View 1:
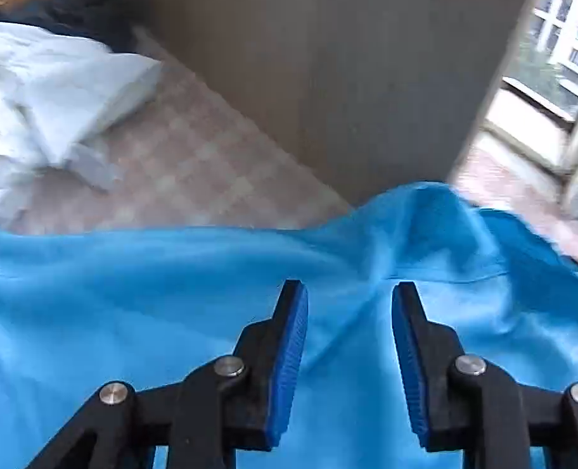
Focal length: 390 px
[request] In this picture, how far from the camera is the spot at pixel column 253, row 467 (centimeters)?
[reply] Approximately 17 centimetres.
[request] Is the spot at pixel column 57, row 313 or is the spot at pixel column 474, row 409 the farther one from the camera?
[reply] The spot at pixel column 57, row 313.
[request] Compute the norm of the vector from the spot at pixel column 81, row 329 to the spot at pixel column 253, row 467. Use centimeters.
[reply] Approximately 12 centimetres.
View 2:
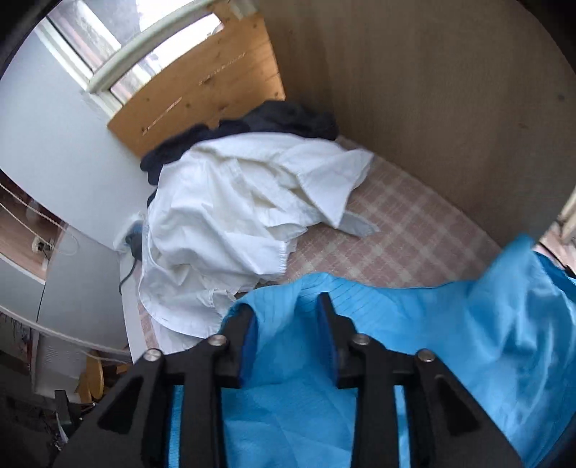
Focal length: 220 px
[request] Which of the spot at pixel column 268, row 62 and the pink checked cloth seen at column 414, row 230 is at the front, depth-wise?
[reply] The pink checked cloth seen at column 414, row 230.
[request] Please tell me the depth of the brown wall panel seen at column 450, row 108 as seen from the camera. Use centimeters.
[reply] Approximately 17 centimetres.
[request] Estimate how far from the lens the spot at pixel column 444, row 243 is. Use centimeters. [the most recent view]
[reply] Approximately 23 centimetres.
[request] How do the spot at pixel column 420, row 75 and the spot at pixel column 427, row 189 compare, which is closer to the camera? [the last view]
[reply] The spot at pixel column 420, row 75.
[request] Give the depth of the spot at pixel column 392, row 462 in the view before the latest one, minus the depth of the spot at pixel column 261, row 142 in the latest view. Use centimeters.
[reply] -8 centimetres.
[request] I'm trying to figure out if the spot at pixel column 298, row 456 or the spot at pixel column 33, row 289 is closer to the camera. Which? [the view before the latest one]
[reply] The spot at pixel column 298, row 456.
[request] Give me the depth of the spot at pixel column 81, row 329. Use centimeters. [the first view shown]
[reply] Approximately 21 centimetres.
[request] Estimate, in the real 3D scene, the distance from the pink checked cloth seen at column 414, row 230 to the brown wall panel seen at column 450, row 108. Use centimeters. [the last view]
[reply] Approximately 16 centimetres.
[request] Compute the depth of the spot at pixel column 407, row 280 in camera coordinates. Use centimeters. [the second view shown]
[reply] Approximately 23 centimetres.
